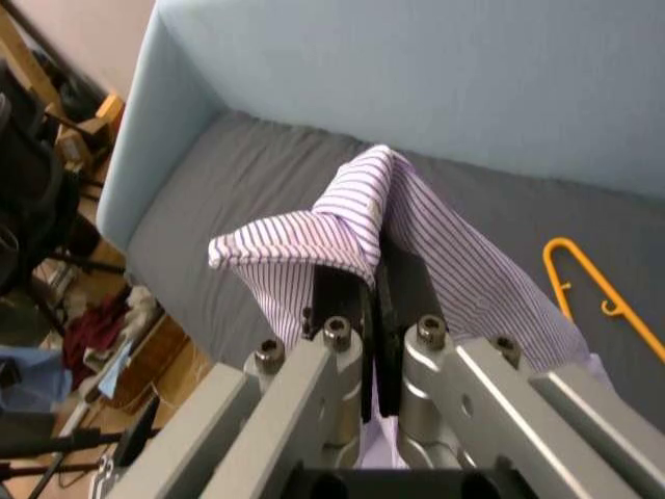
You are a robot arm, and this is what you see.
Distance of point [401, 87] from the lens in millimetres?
Approximately 783 mm.
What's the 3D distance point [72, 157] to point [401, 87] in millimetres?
Roughly 2955 mm.
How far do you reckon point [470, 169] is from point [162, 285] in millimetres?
Just about 910 mm.
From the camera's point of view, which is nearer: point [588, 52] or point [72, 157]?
Point [588, 52] is closer to the camera.
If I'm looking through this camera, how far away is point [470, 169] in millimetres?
The depth is 777 mm.
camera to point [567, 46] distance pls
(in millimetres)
The camera is 531 mm from point [567, 46].
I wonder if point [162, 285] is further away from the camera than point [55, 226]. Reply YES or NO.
NO
